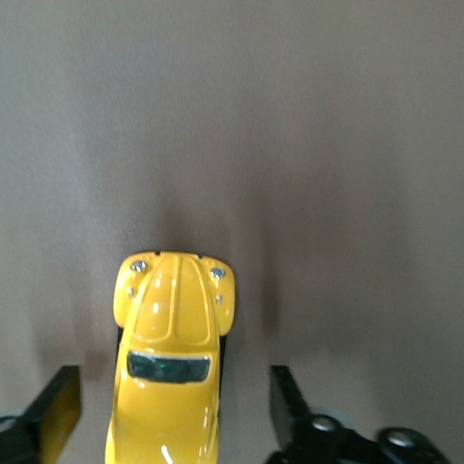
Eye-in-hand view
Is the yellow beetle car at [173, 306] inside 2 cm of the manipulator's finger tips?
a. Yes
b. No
b
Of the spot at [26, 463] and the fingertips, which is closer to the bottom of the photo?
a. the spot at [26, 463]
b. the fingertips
a
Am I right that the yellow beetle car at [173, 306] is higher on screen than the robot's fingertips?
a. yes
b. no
a
